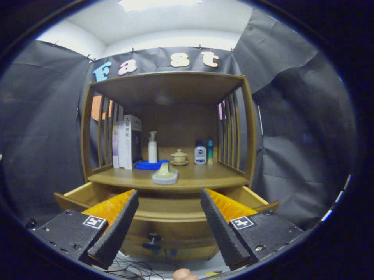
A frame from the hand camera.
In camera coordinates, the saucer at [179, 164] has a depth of 587 mm.
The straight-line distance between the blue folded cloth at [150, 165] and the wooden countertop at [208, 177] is 255 mm.
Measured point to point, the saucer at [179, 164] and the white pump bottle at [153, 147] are 161 mm apart.
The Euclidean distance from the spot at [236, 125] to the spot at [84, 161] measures 557 mm.
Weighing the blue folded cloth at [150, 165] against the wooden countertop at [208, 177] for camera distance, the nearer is the wooden countertop.
